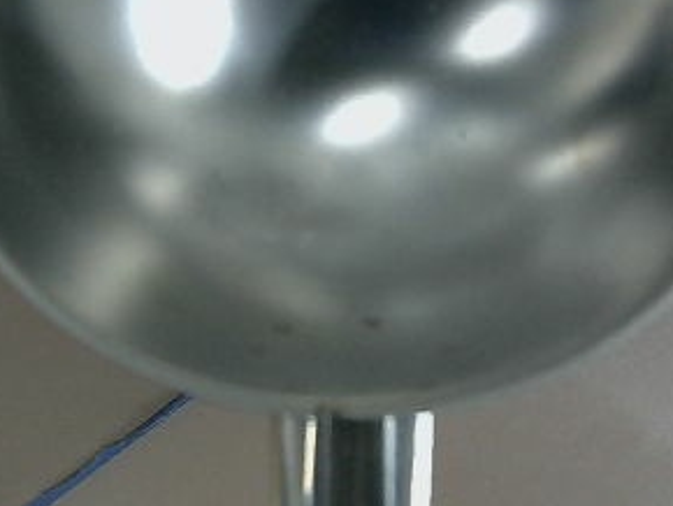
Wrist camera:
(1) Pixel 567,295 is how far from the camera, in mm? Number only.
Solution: 151
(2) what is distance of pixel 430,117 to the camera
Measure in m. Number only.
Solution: 0.163
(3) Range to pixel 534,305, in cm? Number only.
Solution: 14.4
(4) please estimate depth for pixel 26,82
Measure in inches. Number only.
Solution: 6.1
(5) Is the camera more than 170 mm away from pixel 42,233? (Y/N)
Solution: N
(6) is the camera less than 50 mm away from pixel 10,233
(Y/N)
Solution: N
